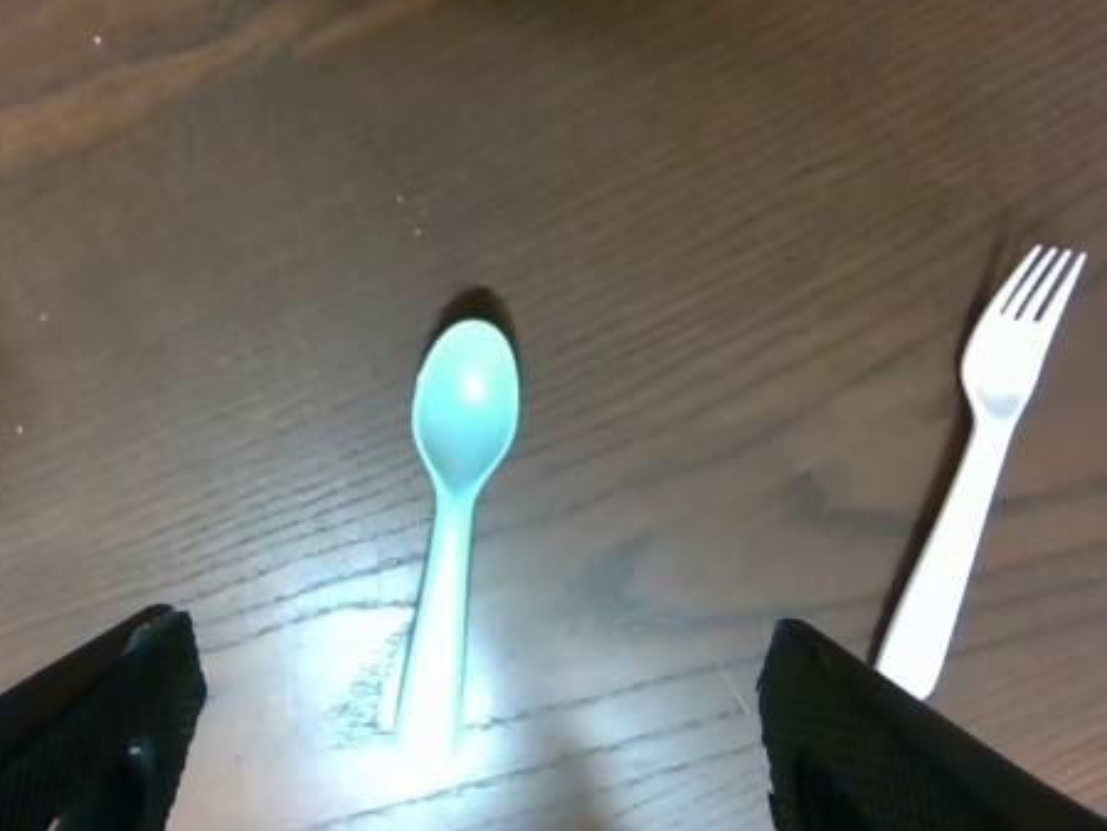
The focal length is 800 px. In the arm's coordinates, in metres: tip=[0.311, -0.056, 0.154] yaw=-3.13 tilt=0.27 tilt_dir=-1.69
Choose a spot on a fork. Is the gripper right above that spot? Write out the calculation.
Fork: at (1009, 341)
Going straight down, the gripper lands at: (453, 418)
Gap right in the picture ~ 0.175 m
Gap up in the picture ~ 0.024 m
Picture right, in the arm's axes = (cos(yaw), sin(yaw)) = (cos(-3.13), sin(-3.13)) = (-1.000, -0.012)
Picture up, in the arm's axes = (-sin(yaw), cos(yaw)) = (0.012, -1.000)
Move = gap right * picture right + gap up * picture up = 0.175 * (-1.000, -0.012) + 0.024 * (0.012, -1.000) = (-0.175, -0.026) m
Goal = tip + move = (0.311, -0.056) + (-0.175, -0.026) = (0.136, -0.082) m
Distance to move = sqrt((-0.175)**2 + (-0.026)**2) = 0.177 m
Lined up (within 0.02 m)? 0.177 >= 0.02, so no
